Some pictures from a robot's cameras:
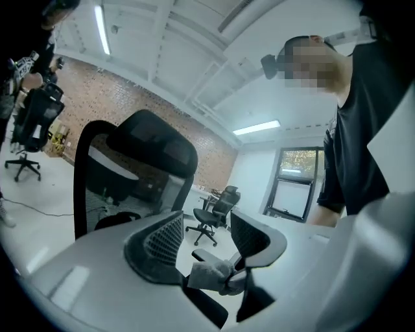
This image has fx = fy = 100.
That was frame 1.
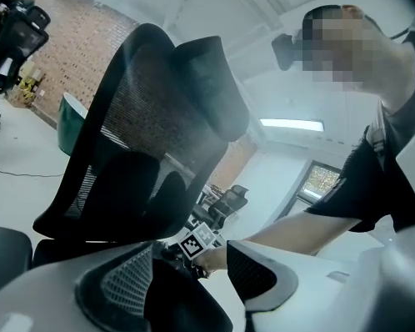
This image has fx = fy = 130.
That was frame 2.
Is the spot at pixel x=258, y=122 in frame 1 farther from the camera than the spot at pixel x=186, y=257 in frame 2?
yep
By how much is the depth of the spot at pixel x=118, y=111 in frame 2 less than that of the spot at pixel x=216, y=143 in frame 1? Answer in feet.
9.3 feet
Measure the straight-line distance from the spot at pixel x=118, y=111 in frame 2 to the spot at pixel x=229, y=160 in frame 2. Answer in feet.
approximately 10.1 feet
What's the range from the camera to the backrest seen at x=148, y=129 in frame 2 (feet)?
approximately 0.9 feet
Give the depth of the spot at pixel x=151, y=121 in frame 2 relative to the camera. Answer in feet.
approximately 0.9 feet
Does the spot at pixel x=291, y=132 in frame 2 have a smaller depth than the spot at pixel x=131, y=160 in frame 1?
nope
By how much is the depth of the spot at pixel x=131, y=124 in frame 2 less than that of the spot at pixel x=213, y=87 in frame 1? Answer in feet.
5.1 feet
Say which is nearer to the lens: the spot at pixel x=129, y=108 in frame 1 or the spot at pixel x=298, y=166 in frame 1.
the spot at pixel x=129, y=108 in frame 1
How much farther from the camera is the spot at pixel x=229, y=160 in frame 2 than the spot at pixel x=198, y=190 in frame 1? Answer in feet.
3.0 feet
